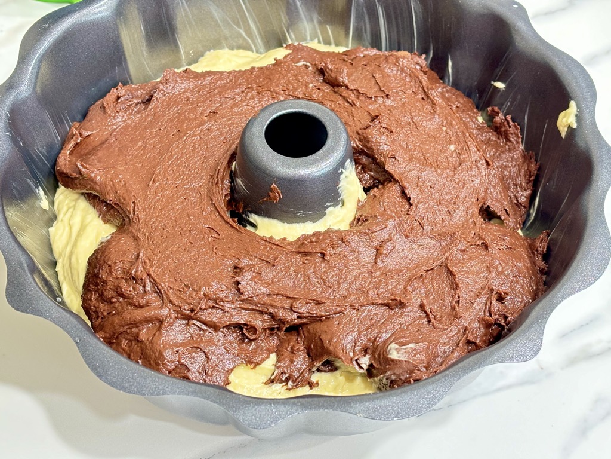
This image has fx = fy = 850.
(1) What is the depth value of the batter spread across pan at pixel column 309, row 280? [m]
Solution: 0.326
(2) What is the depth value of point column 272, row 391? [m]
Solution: 0.326
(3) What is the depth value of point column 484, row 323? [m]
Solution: 0.326
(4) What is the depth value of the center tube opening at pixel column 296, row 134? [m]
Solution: 0.351
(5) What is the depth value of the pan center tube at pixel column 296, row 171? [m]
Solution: 0.322
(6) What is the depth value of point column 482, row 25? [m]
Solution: 0.387
